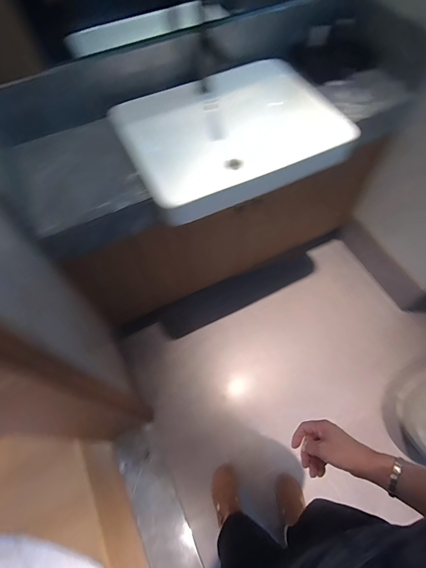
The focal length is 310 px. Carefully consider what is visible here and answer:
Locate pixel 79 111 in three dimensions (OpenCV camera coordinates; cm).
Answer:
(-38.3, -49.6, 88.1)

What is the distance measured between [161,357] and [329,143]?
1115mm

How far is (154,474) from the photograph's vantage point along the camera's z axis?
1.231m

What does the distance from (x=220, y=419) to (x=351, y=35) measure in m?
1.549

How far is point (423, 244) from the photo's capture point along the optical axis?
1290mm

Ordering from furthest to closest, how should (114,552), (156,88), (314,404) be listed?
1. (314,404)
2. (114,552)
3. (156,88)

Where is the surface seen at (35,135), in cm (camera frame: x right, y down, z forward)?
(-47.9, -40.1, 82.7)

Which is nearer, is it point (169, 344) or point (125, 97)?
point (125, 97)

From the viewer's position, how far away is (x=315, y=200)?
57.25 inches

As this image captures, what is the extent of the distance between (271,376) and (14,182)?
50.32 inches

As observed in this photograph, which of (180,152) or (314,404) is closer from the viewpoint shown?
(180,152)

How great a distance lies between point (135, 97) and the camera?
0.933m

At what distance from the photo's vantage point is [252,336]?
156.1 cm

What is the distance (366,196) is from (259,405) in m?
1.050

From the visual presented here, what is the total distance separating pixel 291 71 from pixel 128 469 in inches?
61.87

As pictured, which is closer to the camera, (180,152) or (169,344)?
(180,152)

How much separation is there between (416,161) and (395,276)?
0.555 m

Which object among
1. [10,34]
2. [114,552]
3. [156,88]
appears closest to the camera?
[10,34]

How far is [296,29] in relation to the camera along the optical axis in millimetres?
1090

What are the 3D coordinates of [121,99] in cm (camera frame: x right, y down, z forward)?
(-27.5, -55.3, 92.1)

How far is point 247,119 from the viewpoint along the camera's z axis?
1015 mm

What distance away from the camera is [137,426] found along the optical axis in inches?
50.89

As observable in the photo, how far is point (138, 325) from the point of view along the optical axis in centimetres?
145.5
